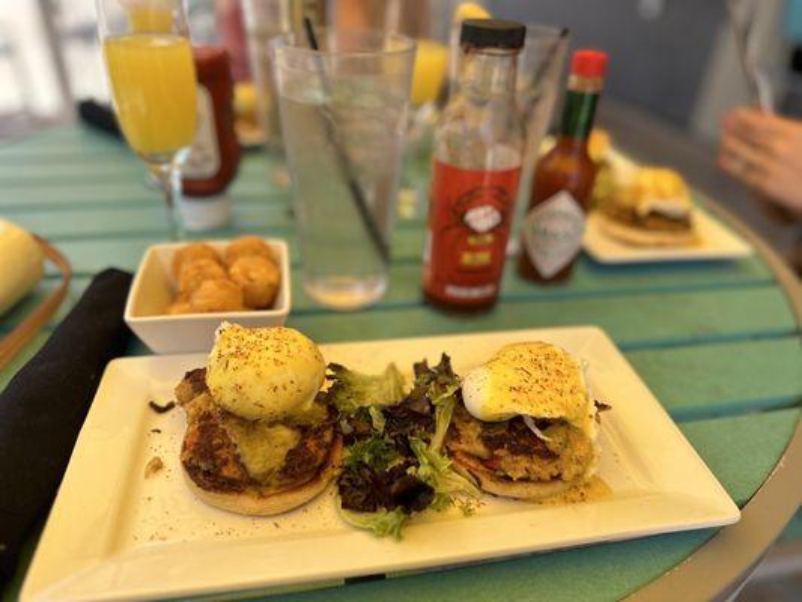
Which is farther from the spot the photo was taken from, the green label hot sauce bottle near (x=563, y=179) or the background plate of food near (x=652, y=218)?
Answer:
The background plate of food
Depth estimate for the red tabasco sauce bottle near (x=474, y=170), please. Round it.
Answer:
Around 48 cm
Could a parallel gripper set to 3 cm close around the red tabasco sauce bottle near (x=474, y=170)?
Answer:
No
How much distance separates the camera from the white rectangular plate near (x=653, y=255)? Round it.
Answer:
Around 61 cm
Is the glass of water near (x=343, y=155)'s width under 20 cm?
Answer:
Yes
Find the distance between the glass of water near (x=343, y=155) and the camera. Round it.
Answer:
Around 51 cm
